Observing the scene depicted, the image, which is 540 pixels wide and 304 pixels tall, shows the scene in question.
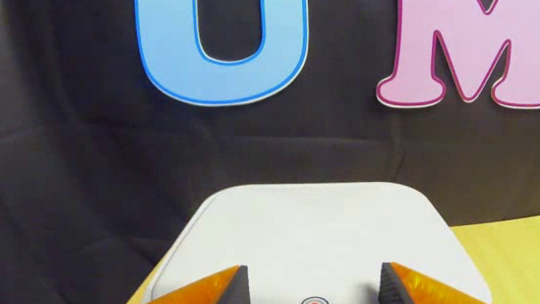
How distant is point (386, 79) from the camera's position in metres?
0.449

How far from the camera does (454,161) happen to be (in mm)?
507

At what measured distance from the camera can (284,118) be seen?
1.661 feet

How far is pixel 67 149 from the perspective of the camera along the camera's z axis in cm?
59.4

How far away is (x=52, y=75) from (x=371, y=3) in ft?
2.015

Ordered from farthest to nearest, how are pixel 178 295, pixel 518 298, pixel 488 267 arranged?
pixel 488 267 > pixel 518 298 > pixel 178 295

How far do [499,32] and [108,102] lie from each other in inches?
27.68

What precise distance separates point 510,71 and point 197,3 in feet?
1.739

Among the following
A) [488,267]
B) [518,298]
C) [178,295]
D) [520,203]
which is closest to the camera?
[178,295]

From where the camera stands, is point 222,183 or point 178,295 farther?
point 222,183

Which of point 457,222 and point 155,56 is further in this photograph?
point 457,222

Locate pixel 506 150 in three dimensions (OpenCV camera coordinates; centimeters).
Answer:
(44.6, 0.1, 47.7)

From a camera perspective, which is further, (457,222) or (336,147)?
(457,222)

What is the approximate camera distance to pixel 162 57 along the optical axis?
18.48 inches

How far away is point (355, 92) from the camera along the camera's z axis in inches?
18.50

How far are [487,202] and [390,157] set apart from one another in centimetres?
27.3

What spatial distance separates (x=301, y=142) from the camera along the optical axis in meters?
0.526

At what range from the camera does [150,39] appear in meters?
0.456

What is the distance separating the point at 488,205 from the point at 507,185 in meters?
0.065

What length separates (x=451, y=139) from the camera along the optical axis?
1.590 ft

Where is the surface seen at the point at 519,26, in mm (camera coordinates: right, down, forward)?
(409, -238, 360)

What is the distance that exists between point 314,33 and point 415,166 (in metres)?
0.318

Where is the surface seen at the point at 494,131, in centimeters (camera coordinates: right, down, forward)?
(40.3, -3.9, 46.3)
